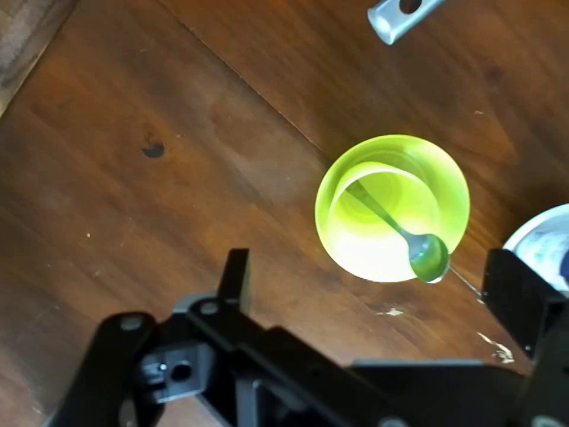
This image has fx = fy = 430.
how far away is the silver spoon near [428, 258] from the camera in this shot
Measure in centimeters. ~28.5 centimeters.
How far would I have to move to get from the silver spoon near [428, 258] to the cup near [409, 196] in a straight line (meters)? ~0.088 meters.
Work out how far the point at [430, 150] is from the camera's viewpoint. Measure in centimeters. ~32.5 centimeters.
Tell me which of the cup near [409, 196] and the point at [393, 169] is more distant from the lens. The cup near [409, 196].
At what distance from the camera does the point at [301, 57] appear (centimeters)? ~35.6 centimeters.
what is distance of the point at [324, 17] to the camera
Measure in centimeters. ~34.7 centimeters.
